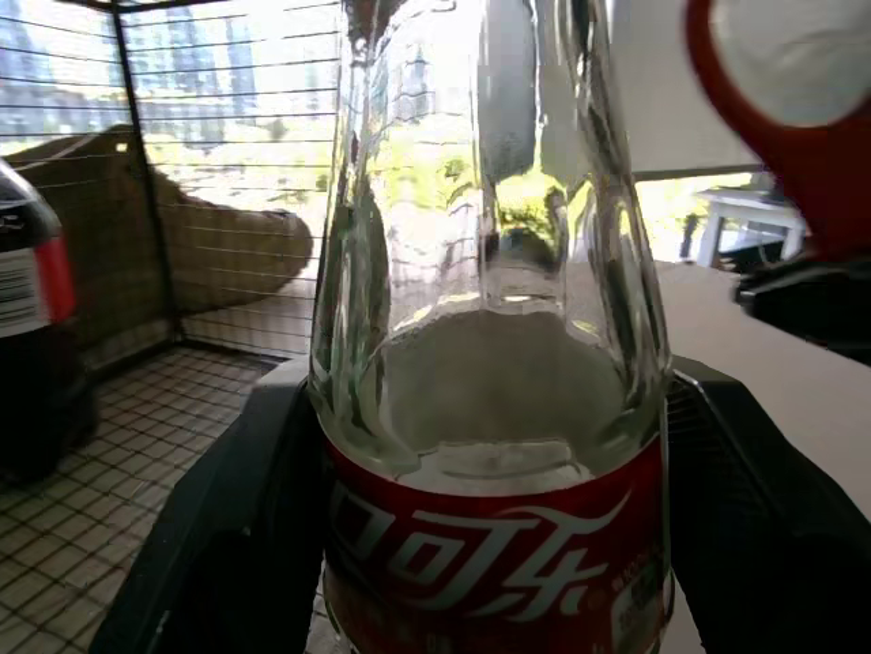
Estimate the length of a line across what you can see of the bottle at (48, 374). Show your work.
Physical size ~ 10.6 cm
Opposite edges: (48, 207), (48, 474)
Size in the image = 474 - 207 = 267 px
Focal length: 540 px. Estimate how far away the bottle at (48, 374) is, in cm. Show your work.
Depth = focal length * physical size / size in the image = 540 * 10.6 / 267 = 21.4 cm
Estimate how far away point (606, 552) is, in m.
0.062
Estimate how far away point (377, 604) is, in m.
0.066
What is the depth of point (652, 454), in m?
0.066
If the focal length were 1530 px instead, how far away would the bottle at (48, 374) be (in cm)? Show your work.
Depth = focal length * physical size / size in the image = 1530 * 10.6 / 267 = 60.7 cm
